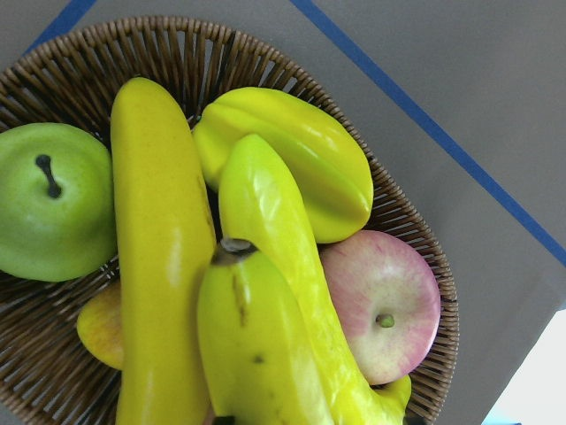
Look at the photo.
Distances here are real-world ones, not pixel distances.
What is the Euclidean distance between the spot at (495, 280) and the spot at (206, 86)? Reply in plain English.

Roughly 254 mm.

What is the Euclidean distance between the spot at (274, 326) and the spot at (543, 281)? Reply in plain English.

Roughly 289 mm.

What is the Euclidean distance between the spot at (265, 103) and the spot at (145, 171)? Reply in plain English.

Roughly 65 mm.

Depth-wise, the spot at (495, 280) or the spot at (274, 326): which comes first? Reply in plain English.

The nearer one is the spot at (274, 326).

